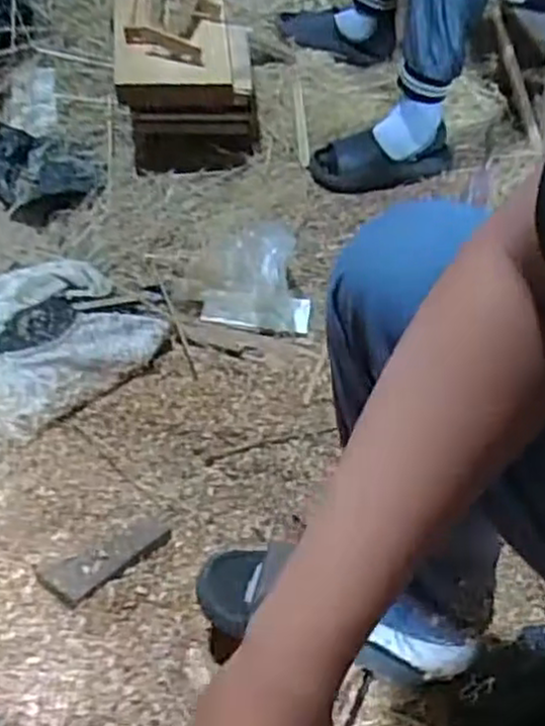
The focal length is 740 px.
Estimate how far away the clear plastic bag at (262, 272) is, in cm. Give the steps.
Edge pixels: (265, 222), (265, 335)
True size ≈ 17.2 cm
Size in the image = 335 - 222 = 113 px
Distance = focal length * true size / size in the image = 740 * 17.2 / 113 = 112.6 cm
